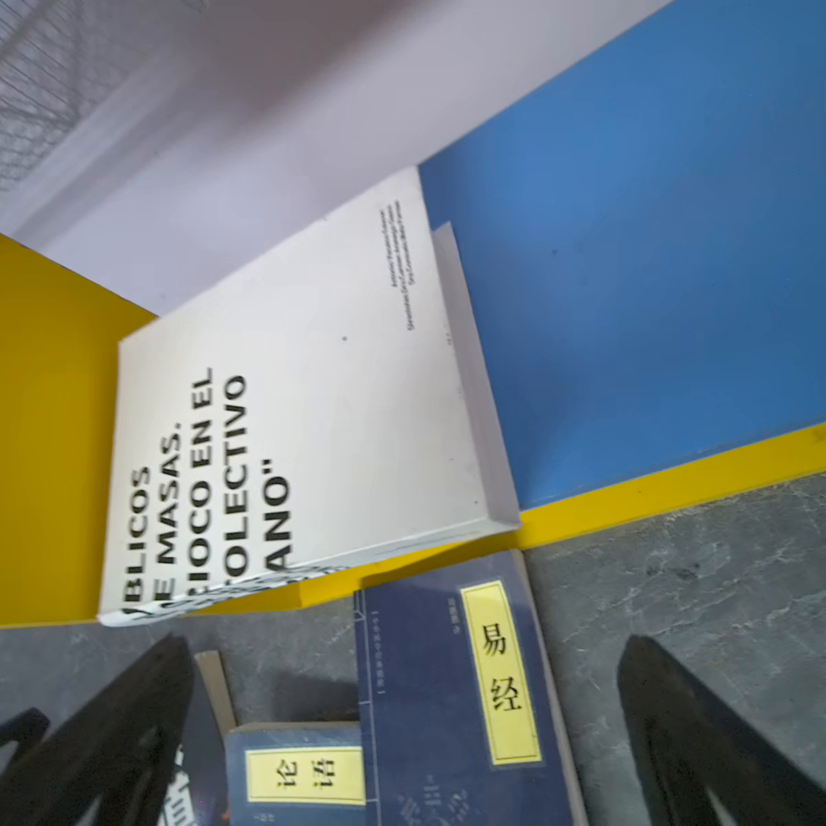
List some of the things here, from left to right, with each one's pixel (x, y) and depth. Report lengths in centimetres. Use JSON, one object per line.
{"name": "dark blue book", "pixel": [197, 795], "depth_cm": 37.5}
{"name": "small blue book", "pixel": [283, 774], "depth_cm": 32.6}
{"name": "white book", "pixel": [326, 405], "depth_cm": 20.2}
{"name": "dark blue book", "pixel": [462, 722], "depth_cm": 28.7}

